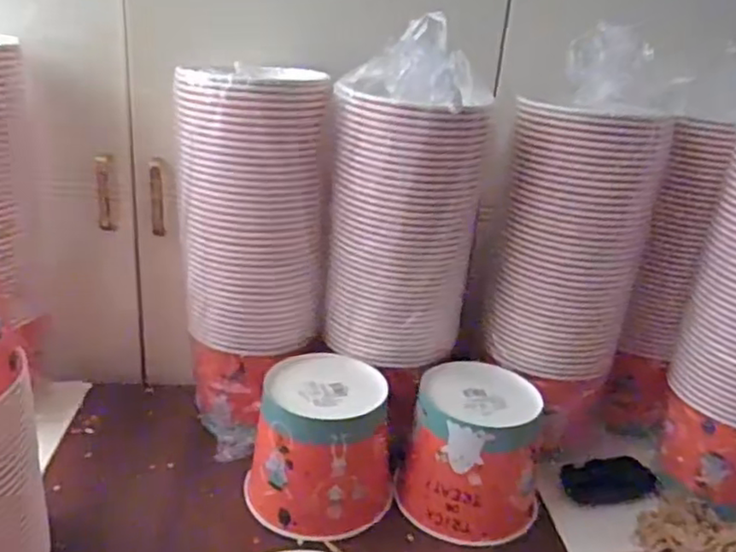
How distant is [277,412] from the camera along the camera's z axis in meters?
0.66

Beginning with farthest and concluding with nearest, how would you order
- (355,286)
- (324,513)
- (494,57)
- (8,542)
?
(494,57)
(355,286)
(324,513)
(8,542)

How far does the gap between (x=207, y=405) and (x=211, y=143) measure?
1.123 feet

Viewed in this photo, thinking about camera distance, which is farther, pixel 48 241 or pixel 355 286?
pixel 48 241

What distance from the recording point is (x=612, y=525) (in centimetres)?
80.6

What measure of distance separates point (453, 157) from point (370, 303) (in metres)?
0.19

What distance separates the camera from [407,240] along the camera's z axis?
691mm

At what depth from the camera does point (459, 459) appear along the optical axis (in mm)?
671

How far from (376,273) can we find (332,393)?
0.14m

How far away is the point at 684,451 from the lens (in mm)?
779

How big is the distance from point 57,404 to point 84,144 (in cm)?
34.5

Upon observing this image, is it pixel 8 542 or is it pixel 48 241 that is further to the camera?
pixel 48 241

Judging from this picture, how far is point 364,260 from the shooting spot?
711 millimetres

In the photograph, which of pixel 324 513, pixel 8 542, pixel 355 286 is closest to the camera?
pixel 8 542

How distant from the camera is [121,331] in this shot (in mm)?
956

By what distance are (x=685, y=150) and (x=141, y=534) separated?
718mm

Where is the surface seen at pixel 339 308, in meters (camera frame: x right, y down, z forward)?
(-0.033, 0.037, 0.753)

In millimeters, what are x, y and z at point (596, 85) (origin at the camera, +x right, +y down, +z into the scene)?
(249, -207, 705)

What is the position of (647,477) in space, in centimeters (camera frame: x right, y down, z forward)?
(35.1, 25.2, 81.0)

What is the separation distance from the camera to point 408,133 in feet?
2.10

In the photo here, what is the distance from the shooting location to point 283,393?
680 mm

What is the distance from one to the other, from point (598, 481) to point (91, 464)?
623 millimetres

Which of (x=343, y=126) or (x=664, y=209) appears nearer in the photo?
(x=343, y=126)
